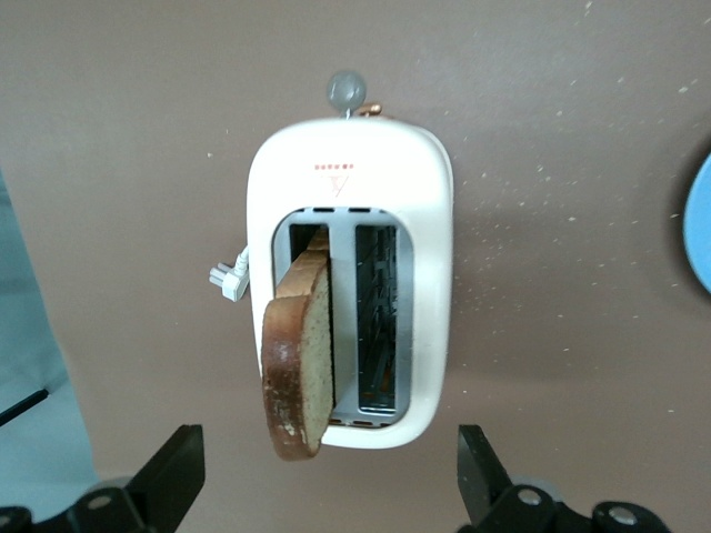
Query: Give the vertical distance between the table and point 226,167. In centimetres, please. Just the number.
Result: 0.0
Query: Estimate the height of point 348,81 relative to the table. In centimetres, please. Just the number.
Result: 14.1
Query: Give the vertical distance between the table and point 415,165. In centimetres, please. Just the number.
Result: 15.7
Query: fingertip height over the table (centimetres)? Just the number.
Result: 27.2
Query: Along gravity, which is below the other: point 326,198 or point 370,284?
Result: point 370,284
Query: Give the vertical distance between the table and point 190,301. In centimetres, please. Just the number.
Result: 0.0
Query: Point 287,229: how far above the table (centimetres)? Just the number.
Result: 15.7
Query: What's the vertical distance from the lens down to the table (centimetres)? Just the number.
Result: 40.9
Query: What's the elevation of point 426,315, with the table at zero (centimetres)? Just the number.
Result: 16.0
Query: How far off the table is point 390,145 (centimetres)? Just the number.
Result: 15.7
